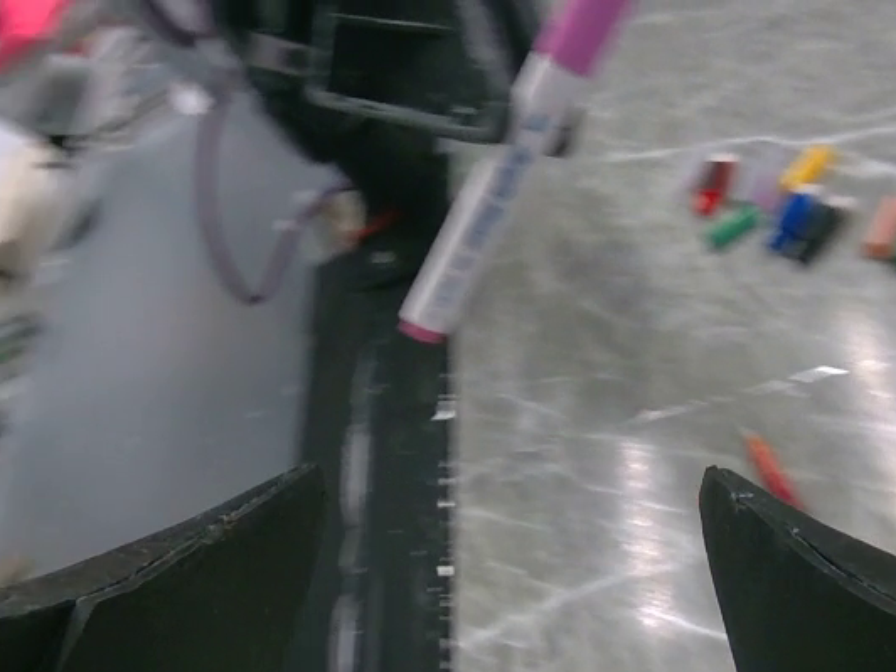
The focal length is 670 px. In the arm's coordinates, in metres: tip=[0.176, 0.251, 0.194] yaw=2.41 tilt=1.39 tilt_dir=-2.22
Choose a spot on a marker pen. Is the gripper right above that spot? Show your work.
Marker pen: at (551, 85)
Where the gripper would land: (690, 622)
Gap right in the image ≈ 0.025 m, ignoring height (the point only appears left of the landing spot because of the viewpoint)
Gap up in the image ≈ 0.078 m
Image right, in the arm's axes = (cos(yaw), sin(yaw)) = (cos(2.41), sin(2.41)) = (-0.744, 0.668)
Image up, in the arm's axes = (-sin(yaw), cos(yaw)) = (-0.668, -0.744)
Move = gap right · image right + gap up · image up = 0.025 · (-0.744, 0.668) + 0.078 · (-0.668, -0.744) = (-0.071, -0.041) m
Target = tip + move = (0.176, 0.251) + (-0.071, -0.041) = (0.105, 0.210) m
Length of the move = √((-0.071)² + (-0.041)²) = 0.082 m
Lined up (within 0.02 m)? 0.082 ≥ 0.02, so no
